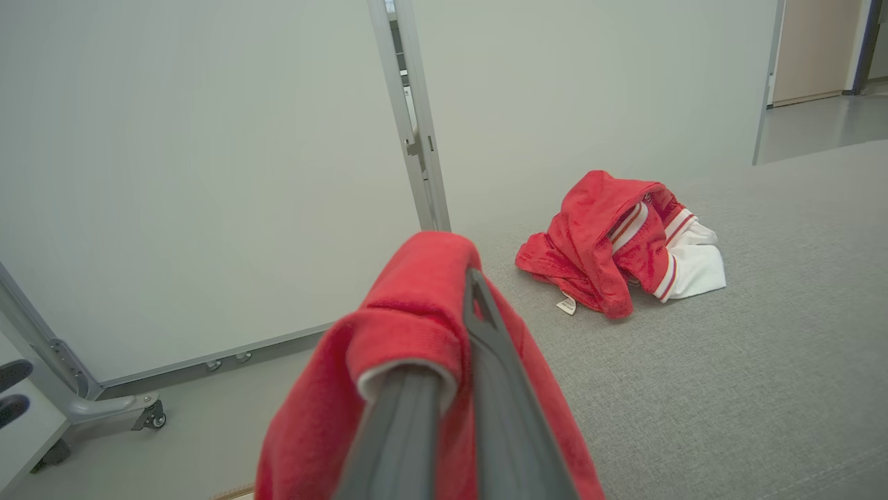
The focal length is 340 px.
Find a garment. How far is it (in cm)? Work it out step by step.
Pixel: (624, 237)
Opposite edges: (562, 202), (674, 298)
Size in the image = √((674 - 562)² + (298 - 202)²) = 148 px
Physical size ≈ 15.0 cm
Depth = focal length × physical size / size in the image = 340 × 15.0 / 148 = 34.5 cm
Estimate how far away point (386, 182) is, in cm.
82.5
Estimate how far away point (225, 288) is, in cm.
84.5
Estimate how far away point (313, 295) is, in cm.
89.8
